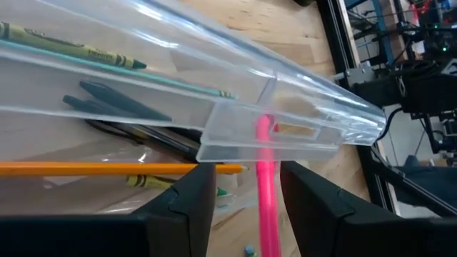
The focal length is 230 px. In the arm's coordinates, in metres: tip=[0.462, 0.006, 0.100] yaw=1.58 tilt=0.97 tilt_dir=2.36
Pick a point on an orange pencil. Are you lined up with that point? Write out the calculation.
Orange pencil: at (11, 168)
Spot straight below the gripper: (156, 179)
Error right in the picture ≈ -0.080 m
Error up in the picture ≈ 0.002 m
Picture right, in the arm's axes = (cos(yaw), sin(yaw)) = (cos(1.58), sin(1.58)) = (-0.009, 1.000)
Picture up, in the arm's axes = (-sin(yaw), cos(yaw)) = (-1.000, -0.009)
Move = error right * picture right + error up * picture up = -0.080 * (-0.009, 1.000) + 0.002 * (-1.000, -0.009) = (-0.001, -0.080) m
New position = tip + move = (0.462, 0.006) + (-0.001, -0.080) = (0.461, -0.074) m
Length of the move = sqrt((-0.001)^2 + (-0.080)^2) = 0.080 m
Lined up (within 0.02 m)? 0.080 >= 0.02, so no
